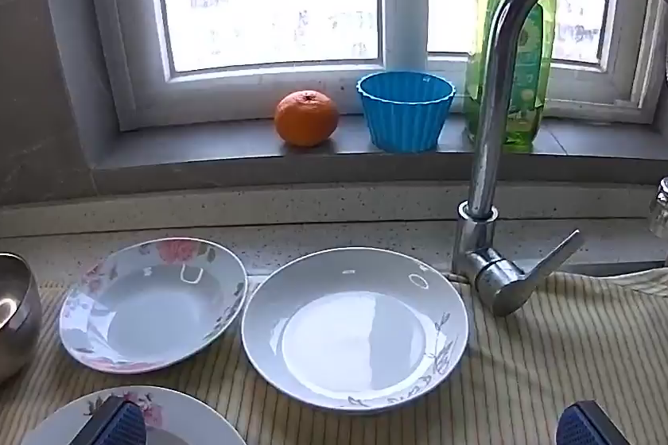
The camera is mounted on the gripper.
**Of the flowered plate @ x=158, y=301 and the blue bowl @ x=410, y=118, which object has the smaller physical size?**
the blue bowl

**Which direction, right or left, gets the green soap bottle over to the top plate @ x=348, y=330?**
left

**Left or right: which way does the green soap bottle travel to reach the blue bowl @ x=410, y=118 in this shot?**
left

**In screen terms, is the blue bowl @ x=410, y=118 up or down from the top plate @ x=348, y=330?**
up

**Answer right or left: where is the top plate @ x=348, y=330 relative to the flowered plate @ x=158, y=301 in the photo?**
right

**To reach the green soap bottle in this image, which way should the top plate @ x=348, y=330 go vertically?**
up

**On screen, is the green soap bottle positioned down or up compared with the flowered plate @ x=158, y=301?**
up

